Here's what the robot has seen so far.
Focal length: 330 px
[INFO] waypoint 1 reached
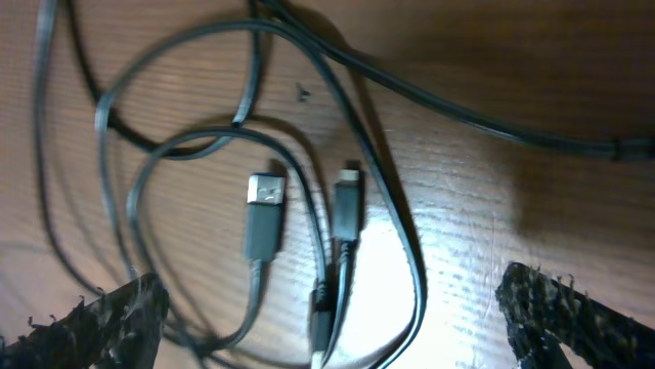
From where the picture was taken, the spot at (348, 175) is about thirteen centimetres away.
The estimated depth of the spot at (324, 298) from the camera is fourteen centimetres.
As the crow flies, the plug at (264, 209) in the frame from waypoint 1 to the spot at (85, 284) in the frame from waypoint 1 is seventeen centimetres.
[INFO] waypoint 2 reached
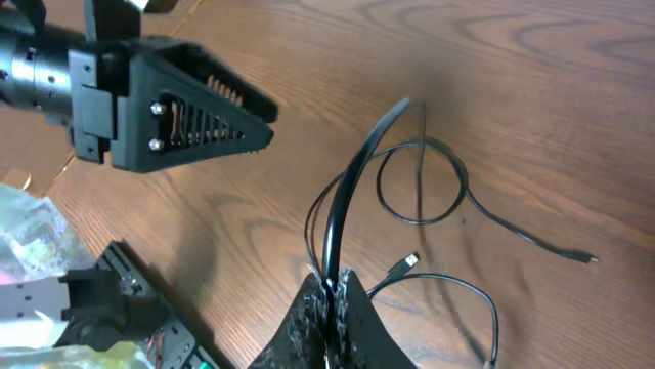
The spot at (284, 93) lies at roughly sixty-four centimetres from the camera.
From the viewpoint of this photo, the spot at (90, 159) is nineteen centimetres away.
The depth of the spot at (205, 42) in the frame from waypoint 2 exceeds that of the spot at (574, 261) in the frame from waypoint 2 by forty-six centimetres.
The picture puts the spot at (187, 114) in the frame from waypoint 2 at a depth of nineteen centimetres.
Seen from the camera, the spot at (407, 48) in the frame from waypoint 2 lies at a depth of fifty-seven centimetres.
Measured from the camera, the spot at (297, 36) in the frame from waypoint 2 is sixty-nine centimetres away.
